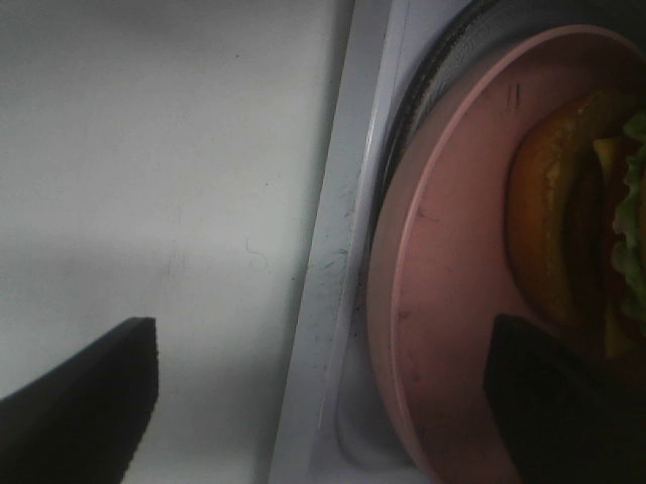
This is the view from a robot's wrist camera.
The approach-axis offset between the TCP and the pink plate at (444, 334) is 8.9cm.
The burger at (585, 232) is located 13.8cm from the end effector's fingertips.
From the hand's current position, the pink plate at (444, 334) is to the right.
